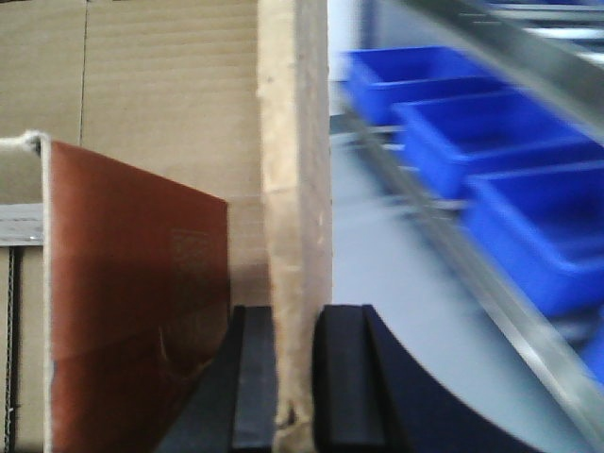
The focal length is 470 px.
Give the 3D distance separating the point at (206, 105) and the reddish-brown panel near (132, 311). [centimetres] Somewhere around 16.8 centimeters.
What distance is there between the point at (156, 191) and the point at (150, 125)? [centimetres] Somewhere around 13.1 centimeters.
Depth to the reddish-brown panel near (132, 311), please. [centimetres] 16.3 centimeters.
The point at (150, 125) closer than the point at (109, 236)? no
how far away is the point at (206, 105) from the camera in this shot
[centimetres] I'd say 29.6 centimeters.
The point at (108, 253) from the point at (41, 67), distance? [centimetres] Around 22.9 centimeters.
